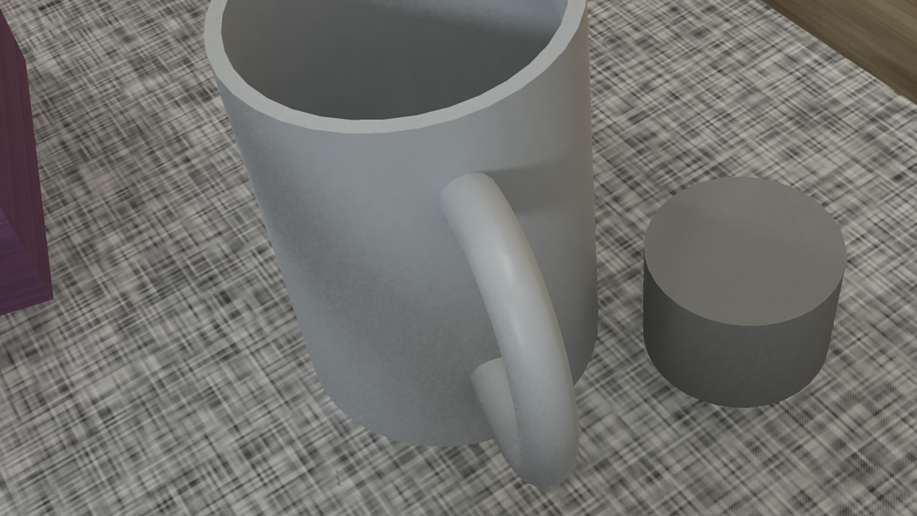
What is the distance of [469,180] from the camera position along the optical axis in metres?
0.191

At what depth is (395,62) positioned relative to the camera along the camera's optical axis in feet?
0.830

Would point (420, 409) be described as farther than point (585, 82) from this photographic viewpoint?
Yes

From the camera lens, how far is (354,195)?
0.195 m

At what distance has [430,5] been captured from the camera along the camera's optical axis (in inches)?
9.54

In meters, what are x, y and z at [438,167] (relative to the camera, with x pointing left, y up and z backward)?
(0.003, 0.014, -0.191)

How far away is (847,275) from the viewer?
269mm

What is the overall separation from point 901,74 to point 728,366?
51.6 centimetres

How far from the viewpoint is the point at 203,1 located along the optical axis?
0.363m

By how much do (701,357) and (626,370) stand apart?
22mm

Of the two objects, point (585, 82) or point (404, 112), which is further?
point (404, 112)

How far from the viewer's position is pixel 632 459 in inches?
9.64

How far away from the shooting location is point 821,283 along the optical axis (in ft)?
0.766

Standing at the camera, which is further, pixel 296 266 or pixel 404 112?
pixel 404 112

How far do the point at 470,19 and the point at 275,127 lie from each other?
67 mm

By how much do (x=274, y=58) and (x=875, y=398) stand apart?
13.9 cm

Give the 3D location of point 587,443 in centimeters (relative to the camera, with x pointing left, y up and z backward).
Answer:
(-2.7, -3.8, -24.8)
